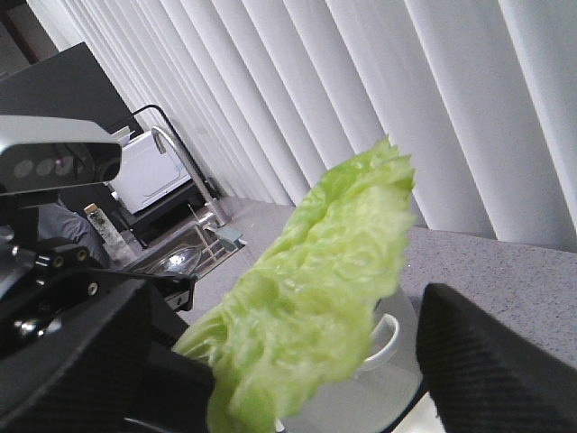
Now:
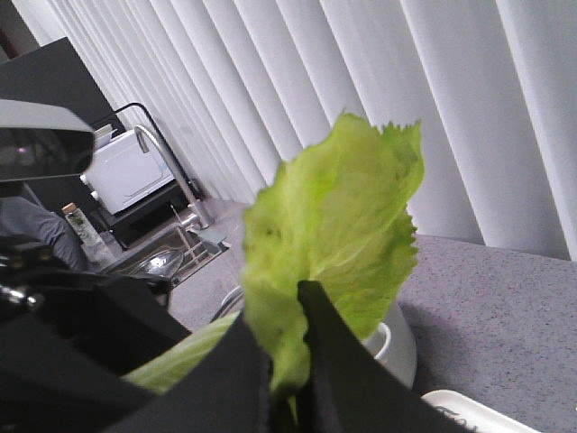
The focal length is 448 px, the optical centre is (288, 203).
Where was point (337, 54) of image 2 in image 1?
[345, 53]
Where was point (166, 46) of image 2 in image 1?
[179, 49]
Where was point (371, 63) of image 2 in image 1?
[379, 61]
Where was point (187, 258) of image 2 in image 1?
[205, 255]
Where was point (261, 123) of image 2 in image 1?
[273, 122]
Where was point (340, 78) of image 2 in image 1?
[349, 77]
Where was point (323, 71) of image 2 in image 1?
[332, 70]
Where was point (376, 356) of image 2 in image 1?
[384, 349]
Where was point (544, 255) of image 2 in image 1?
[556, 249]
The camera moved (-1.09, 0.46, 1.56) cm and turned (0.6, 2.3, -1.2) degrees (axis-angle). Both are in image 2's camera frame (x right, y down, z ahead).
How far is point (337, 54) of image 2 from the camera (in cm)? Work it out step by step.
In image 1: (345, 53)
Lens distortion: small
Without the rotation = (345, 53) rotated by (-0.6, -2.3, 1.2) degrees = (330, 60)
Disparity in x = 330 - 337 = -7 px, too small to triangulate
Depth ≈ 76.6 cm
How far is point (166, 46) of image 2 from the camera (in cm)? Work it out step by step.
In image 1: (179, 49)
Lens distortion: small
Without the rotation = (179, 49) rotated by (-0.6, -2.3, 1.2) degrees = (163, 50)
Disparity in y = 50 - 46 = 4 px, too small to triangulate
Depth ≈ 116.4 cm
